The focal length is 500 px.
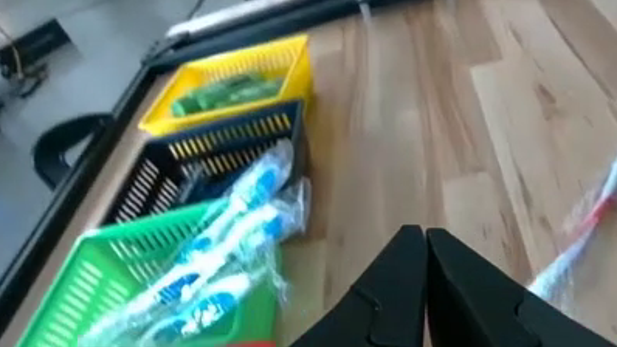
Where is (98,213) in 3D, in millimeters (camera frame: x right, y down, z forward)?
(-202, 39, 521)

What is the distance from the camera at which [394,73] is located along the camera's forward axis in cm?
50.2

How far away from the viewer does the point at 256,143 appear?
1.473 feet

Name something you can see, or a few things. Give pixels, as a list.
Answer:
- clear-wrapped stick [596,211]

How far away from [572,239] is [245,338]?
7.59 inches

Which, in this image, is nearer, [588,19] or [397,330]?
[397,330]

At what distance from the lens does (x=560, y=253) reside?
275 mm

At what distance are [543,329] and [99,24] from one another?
5.082 m

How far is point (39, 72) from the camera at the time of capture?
4182 mm

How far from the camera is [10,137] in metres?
3.441

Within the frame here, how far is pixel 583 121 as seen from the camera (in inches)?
13.66

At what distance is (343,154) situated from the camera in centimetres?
43.4

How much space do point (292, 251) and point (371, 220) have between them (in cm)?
6.2

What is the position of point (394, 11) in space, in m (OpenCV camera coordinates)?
(0.107, -0.201, 0.613)

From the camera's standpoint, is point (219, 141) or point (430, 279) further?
point (219, 141)

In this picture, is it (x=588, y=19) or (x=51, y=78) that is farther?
(x=51, y=78)

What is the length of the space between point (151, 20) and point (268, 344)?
13.943ft

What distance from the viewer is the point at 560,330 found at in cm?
6.0
